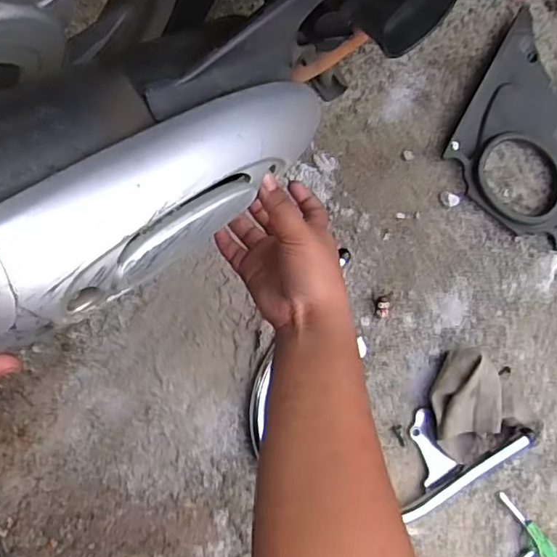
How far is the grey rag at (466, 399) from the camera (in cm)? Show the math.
Edge pixels: (453, 350), (469, 463)
Actual size: about 15.2 cm
Size in pixels = sqrt((469 - 453)^2 + (463 - 350)^2) = 114 px
Focal length: about 540 px
Depth = focal length * actual size / size in pixels = 540 * 15.2 / 114 = 72.0 cm
